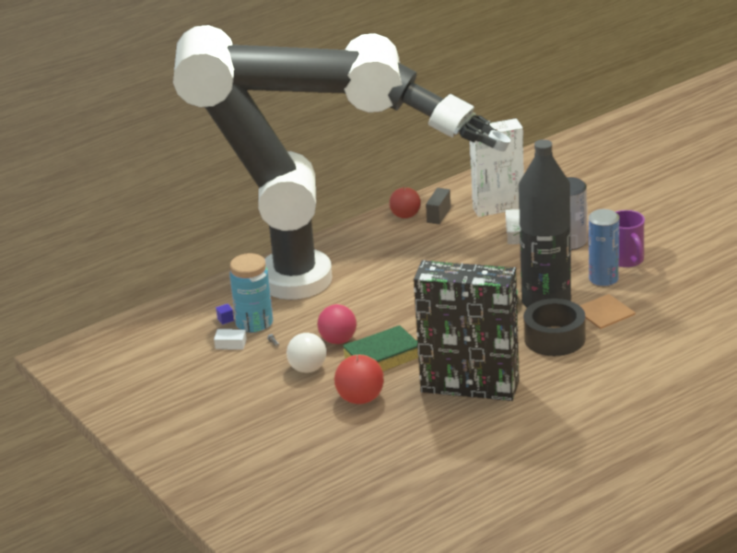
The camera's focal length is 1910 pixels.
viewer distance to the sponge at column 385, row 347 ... 3.22 m
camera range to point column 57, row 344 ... 3.35 m
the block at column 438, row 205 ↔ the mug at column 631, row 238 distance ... 0.39 m
